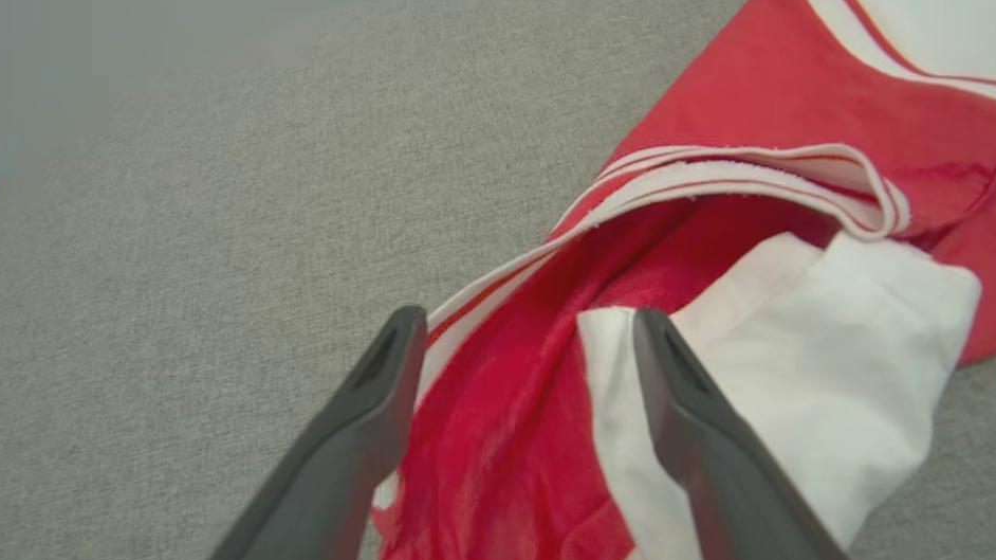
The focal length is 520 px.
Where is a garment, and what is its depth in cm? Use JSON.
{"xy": [917, 77], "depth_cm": 17.3}
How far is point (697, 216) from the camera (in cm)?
16.1
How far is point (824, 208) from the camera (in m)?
0.129
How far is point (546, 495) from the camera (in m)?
0.136
